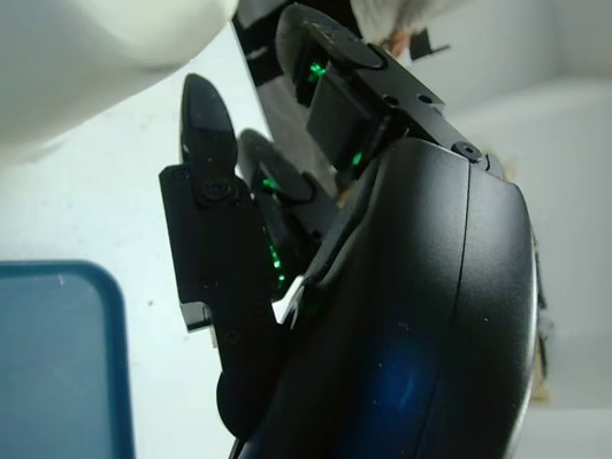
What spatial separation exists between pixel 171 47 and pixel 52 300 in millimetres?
180

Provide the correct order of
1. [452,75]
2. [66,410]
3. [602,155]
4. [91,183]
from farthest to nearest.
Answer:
[452,75]
[602,155]
[91,183]
[66,410]

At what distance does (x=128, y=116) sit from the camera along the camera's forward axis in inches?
11.23

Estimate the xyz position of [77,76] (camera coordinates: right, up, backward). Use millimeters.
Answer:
(-60, 40, -87)

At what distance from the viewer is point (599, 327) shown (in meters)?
3.557

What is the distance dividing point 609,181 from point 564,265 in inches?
33.71

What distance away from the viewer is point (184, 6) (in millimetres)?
102

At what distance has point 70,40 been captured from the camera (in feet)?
0.253

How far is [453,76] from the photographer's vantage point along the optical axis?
11.768 feet

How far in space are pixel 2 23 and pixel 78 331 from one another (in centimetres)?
19.3

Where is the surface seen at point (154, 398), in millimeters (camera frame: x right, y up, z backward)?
(-116, -129, -263)

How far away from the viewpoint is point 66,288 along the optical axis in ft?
0.687

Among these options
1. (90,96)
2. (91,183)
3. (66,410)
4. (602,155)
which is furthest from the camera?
(602,155)

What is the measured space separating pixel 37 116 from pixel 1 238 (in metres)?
0.126

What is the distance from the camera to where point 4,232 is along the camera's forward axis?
0.186 m

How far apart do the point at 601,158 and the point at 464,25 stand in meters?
1.736

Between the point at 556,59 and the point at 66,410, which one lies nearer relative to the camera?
the point at 66,410

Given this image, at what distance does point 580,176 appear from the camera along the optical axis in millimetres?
3163

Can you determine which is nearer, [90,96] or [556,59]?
[90,96]

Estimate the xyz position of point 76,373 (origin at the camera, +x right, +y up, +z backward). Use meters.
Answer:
(-0.141, -0.088, -0.208)

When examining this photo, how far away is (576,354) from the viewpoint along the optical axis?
3.607 metres

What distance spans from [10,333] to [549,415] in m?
4.423

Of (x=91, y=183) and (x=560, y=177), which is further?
(x=560, y=177)
